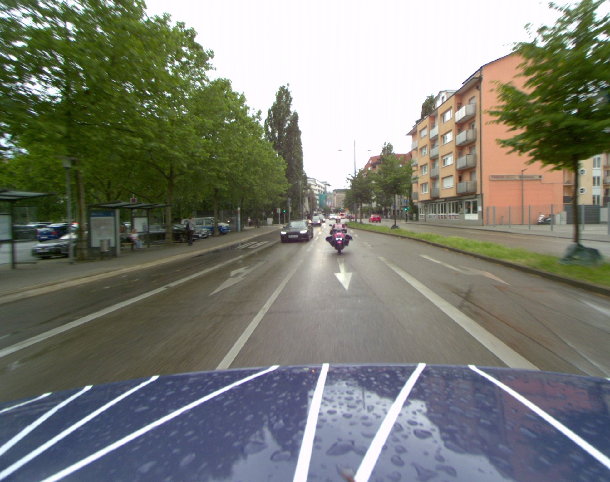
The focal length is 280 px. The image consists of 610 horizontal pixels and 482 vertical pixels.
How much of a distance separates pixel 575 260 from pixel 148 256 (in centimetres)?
1655

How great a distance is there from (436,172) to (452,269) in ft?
116

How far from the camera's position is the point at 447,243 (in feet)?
41.4

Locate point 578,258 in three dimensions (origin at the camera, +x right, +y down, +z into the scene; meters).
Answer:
(6.45, 0.41, 6.24)

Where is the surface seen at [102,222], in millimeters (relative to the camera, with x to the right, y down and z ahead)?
(-9711, -974, 14609)

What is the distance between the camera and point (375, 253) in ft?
39.8

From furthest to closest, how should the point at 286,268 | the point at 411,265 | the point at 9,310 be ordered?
1. the point at 286,268
2. the point at 411,265
3. the point at 9,310

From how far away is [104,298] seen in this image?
731cm

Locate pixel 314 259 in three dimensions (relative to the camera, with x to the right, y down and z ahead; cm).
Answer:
(47, 73, 1185)

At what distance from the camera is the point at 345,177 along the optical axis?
33.1 metres

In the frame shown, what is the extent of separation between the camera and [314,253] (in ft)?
45.7

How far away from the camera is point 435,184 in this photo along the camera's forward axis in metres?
40.9

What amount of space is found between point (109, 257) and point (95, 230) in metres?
1.50

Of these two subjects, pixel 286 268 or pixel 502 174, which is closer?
pixel 286 268

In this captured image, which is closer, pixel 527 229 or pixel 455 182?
pixel 527 229

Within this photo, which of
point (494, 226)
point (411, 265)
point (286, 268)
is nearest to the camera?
point (411, 265)

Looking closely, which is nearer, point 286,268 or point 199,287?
point 199,287

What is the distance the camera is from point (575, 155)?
5.57 metres

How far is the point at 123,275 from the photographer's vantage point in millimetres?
10410

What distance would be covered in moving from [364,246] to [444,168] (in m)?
27.6

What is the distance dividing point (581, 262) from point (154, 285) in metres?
10.9

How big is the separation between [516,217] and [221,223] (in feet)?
104

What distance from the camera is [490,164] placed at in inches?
1141
